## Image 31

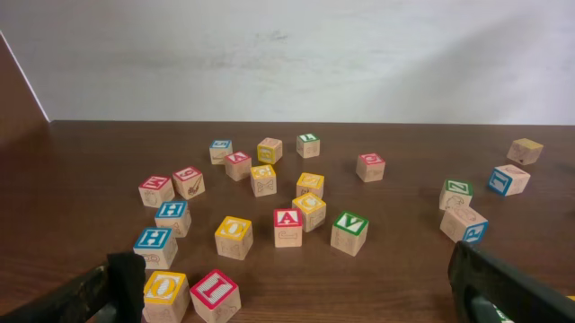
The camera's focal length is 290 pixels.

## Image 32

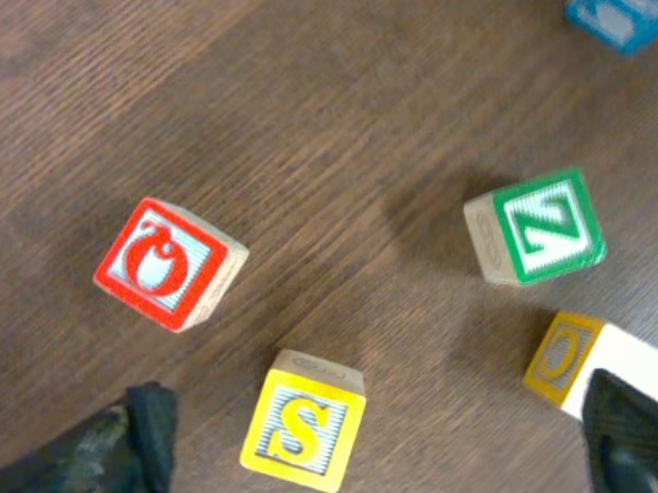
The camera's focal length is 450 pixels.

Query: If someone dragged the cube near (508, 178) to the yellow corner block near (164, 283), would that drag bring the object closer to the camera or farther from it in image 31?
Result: Closer.
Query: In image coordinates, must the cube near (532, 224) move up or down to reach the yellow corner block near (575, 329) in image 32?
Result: Down.
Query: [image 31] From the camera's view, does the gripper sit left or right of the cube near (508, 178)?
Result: Left.
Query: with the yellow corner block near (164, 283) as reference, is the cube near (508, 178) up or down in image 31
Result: Up.
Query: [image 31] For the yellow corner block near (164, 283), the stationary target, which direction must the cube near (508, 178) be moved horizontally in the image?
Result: Left.
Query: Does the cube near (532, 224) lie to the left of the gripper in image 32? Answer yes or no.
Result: No.
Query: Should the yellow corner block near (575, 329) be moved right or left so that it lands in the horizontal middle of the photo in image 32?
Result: Left.
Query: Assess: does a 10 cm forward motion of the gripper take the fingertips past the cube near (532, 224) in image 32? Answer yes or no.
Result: Yes.
